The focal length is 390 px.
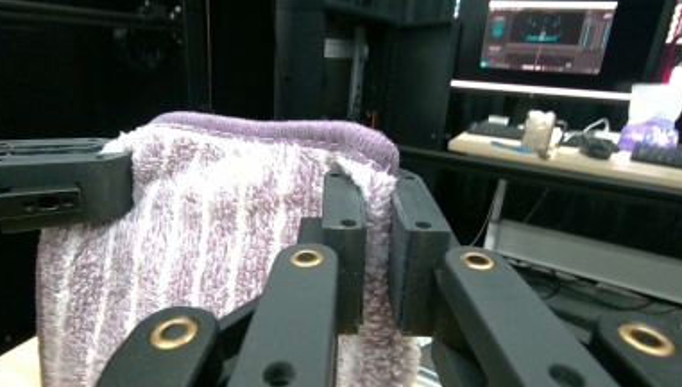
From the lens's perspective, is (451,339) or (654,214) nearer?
(451,339)

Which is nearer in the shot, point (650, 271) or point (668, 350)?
point (668, 350)

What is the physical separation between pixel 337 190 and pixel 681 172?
3.990ft

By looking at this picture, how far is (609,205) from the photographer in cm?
163.9

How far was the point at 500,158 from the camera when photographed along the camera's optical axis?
1047mm

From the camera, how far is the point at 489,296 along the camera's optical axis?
6.4 cm

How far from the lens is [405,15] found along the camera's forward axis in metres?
1.898

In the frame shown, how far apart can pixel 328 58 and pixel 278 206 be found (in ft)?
5.713

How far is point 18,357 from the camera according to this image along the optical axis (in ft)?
1.517

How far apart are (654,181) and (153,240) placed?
1.125 m

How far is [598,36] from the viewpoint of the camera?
122.7 cm

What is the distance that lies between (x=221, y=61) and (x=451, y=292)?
1422 millimetres

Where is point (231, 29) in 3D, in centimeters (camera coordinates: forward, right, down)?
(127.9, -36.4, -54.6)

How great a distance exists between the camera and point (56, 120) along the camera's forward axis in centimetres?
108.0

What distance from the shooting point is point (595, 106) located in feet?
4.545

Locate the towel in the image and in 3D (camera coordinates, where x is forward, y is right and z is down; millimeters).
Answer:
(208, 232), at (129, -44, 13)

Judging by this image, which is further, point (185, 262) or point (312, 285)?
point (185, 262)

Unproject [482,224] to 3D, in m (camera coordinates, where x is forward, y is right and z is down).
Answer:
(1.892, 0.684, 0.151)
